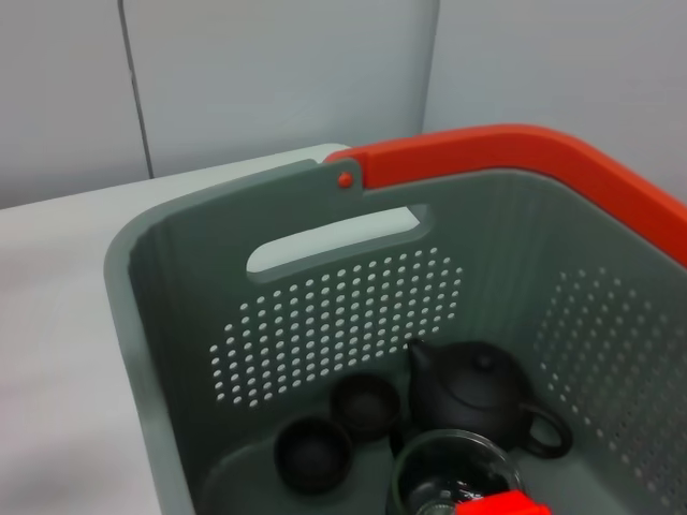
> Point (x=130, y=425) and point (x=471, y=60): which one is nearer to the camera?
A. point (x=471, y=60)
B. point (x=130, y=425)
B. point (x=130, y=425)
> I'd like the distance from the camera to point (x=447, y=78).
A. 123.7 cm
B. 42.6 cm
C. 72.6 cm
C. 72.6 cm
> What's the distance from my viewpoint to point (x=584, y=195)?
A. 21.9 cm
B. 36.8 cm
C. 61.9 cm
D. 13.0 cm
B. 36.8 cm
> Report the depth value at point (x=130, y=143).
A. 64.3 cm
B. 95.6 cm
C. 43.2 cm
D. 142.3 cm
A. 64.3 cm
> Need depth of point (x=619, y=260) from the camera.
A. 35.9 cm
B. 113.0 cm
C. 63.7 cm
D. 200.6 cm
A. 35.9 cm
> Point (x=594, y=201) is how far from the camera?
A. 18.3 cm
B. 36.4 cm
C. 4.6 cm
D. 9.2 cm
B. 36.4 cm
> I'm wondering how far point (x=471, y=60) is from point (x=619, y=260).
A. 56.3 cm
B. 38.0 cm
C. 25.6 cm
B. 38.0 cm
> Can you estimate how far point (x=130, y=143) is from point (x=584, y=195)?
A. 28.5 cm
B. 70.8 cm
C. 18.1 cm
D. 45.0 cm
D. 45.0 cm
